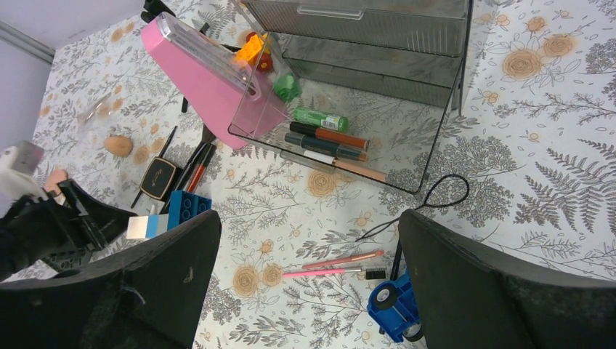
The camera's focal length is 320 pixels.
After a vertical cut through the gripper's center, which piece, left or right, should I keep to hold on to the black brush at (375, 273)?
right
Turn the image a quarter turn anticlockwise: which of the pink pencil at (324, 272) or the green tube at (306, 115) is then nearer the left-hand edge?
the green tube
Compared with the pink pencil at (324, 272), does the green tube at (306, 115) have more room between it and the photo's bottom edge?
yes
